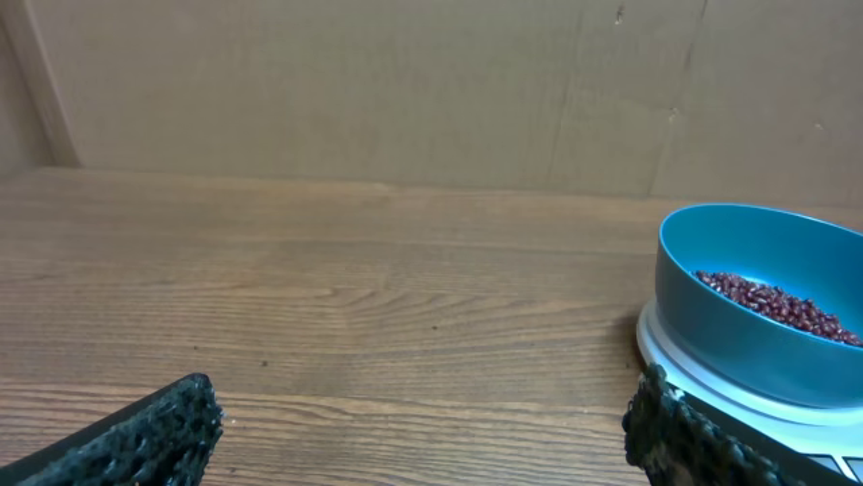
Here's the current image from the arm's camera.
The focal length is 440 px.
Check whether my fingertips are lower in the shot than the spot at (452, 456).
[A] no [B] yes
A
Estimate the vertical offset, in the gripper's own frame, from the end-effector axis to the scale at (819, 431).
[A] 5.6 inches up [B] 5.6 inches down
B
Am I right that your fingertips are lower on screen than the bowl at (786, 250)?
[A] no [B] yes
B
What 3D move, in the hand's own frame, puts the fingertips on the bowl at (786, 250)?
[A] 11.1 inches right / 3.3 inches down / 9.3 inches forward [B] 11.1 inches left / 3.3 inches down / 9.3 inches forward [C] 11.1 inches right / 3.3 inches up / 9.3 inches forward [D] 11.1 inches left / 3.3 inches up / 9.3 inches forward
A
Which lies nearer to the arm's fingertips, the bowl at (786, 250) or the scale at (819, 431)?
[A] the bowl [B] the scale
B
